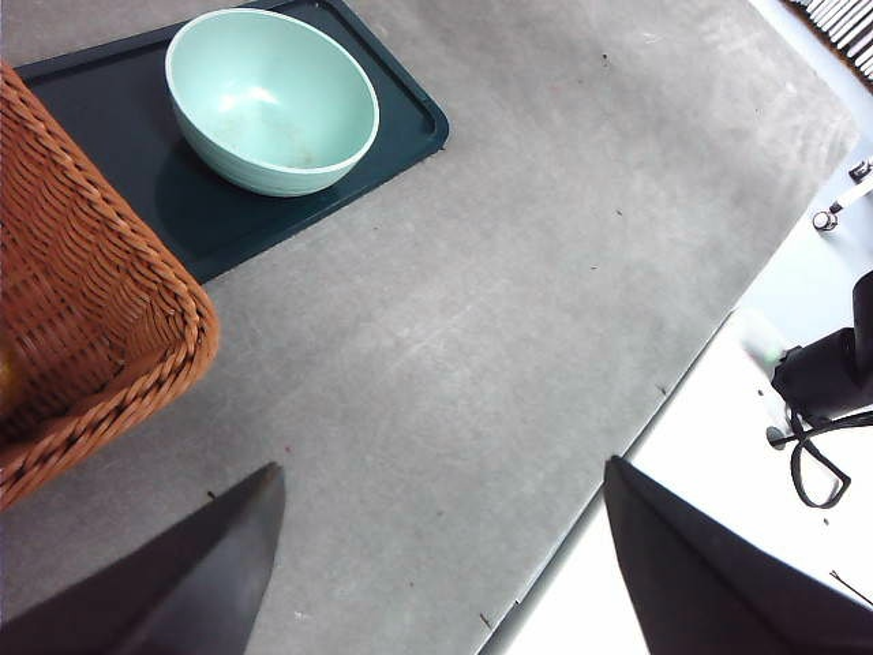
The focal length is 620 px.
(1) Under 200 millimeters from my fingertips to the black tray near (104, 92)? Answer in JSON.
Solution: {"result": false}
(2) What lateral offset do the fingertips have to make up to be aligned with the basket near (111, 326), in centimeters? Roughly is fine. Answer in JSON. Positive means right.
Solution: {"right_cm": -16}
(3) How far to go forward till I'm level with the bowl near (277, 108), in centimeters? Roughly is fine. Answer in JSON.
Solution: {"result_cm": 34}
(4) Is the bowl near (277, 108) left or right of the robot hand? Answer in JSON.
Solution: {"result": "left"}
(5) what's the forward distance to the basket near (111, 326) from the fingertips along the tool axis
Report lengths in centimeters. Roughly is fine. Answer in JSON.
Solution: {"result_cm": 18}
